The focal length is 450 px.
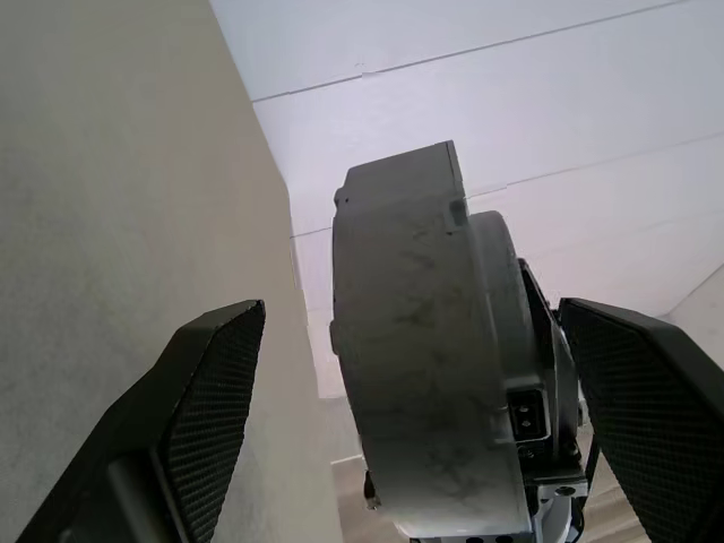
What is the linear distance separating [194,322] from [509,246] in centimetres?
6.9

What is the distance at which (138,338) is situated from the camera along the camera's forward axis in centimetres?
21.5

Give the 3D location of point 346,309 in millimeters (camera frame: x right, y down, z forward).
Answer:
(-3, 7, 88)

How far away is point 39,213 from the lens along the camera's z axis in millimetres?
169

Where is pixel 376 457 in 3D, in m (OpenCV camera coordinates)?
(0.003, 0.037, 0.089)

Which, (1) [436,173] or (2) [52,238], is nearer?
(1) [436,173]

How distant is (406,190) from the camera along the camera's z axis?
10.1cm

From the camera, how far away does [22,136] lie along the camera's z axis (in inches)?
6.69

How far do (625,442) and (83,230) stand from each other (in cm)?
21.1

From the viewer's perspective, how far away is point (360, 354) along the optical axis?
8.5cm

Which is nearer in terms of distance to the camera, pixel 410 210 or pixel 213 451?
pixel 213 451

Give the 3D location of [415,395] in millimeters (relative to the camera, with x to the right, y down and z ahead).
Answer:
(10, 23, 84)

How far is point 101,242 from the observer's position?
20.5 centimetres

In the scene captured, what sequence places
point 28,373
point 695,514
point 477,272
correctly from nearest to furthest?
point 695,514 < point 477,272 < point 28,373

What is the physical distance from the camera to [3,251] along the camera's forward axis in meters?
0.148

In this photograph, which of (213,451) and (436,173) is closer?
(213,451)

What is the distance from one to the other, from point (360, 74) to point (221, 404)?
2.363ft

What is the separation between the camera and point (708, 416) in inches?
2.38

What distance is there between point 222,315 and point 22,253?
0.116 metres

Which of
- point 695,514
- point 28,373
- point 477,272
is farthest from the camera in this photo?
point 28,373

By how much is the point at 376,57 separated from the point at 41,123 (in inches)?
23.62

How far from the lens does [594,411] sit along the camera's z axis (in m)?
0.087

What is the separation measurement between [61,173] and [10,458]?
11.7 centimetres
